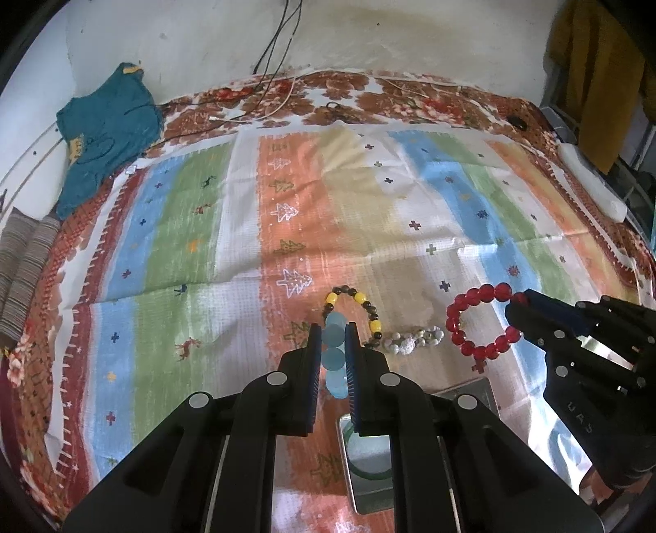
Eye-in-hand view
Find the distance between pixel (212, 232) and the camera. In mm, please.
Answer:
The estimated depth of pixel (212, 232) from the camera is 348 mm.
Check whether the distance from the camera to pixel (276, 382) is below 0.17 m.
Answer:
Yes
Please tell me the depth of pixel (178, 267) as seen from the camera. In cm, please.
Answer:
Pixel (178, 267) lies at roughly 31.1 cm from the camera.
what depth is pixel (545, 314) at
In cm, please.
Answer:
The camera sees pixel (545, 314) at a depth of 10.9 cm.
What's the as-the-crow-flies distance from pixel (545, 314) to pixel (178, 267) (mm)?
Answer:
The actual distance between pixel (545, 314) and pixel (178, 267) is close to 402 mm.
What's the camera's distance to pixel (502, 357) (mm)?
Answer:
Seen from the camera, pixel (502, 357) lies at a depth of 245 mm.
